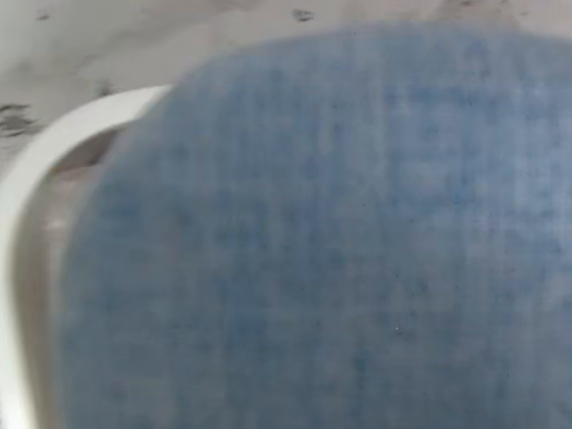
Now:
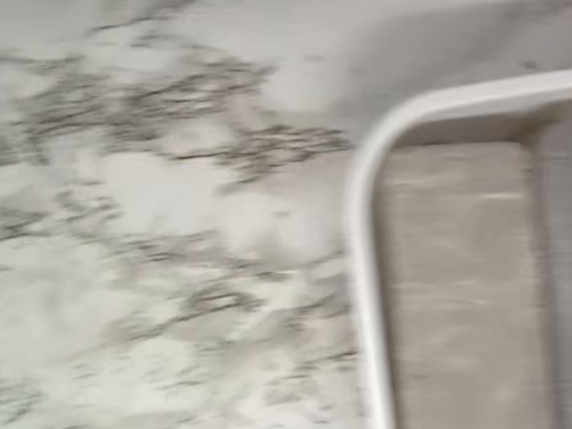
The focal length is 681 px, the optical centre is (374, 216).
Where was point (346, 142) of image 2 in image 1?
[29, 124]
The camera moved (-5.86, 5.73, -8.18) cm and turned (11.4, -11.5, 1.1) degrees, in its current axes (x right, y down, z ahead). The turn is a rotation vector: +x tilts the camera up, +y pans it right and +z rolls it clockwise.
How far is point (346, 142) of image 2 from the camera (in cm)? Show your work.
In image 1: (29, 124)
Lens distortion: small
Corrected for the turn = (29, 124) rotated by (-11.4, 11.5, -1.1) degrees = (188, 267)
Parallax in x = 188 - 346 = -158 px
Pixels from centre = 188 - 374 = -186 px
Depth = (focal length × move right - pixels from centre × move ahead) / parallax = (681 × (-5.86) - (-186) × (-8.18)) / (-158) = (-3990.66 - 1521.48) / (-158) = -5512.14 / (-158) = 34.9 cm
